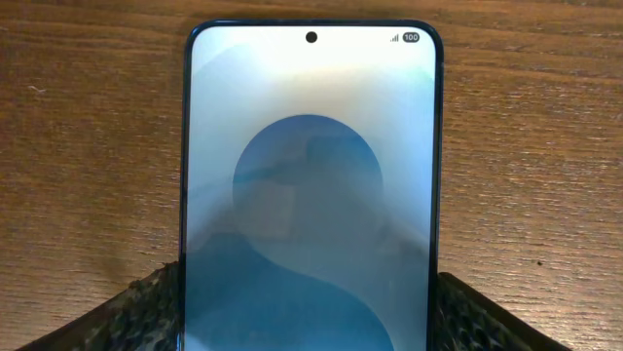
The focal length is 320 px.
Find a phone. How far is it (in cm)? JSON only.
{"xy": [310, 210], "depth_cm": 8.9}
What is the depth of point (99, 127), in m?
0.106
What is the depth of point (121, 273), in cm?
10.6
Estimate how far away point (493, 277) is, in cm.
10.0
